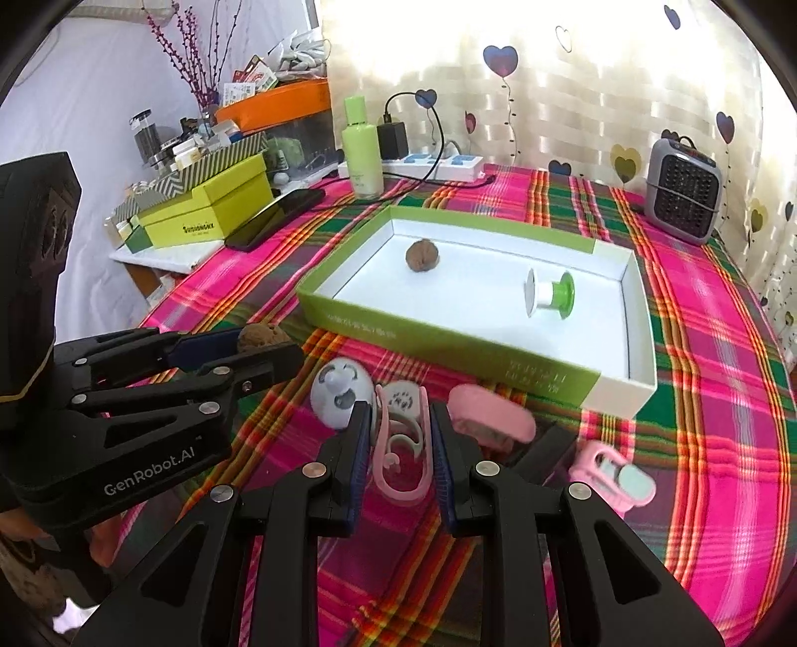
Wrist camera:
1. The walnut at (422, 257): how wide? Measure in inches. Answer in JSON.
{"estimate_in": 1.1}
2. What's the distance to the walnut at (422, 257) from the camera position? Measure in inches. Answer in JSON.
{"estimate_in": 9.8}
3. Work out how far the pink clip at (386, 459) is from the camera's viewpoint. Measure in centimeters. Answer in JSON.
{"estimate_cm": 10.8}
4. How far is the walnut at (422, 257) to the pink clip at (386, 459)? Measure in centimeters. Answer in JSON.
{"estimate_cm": 18.0}
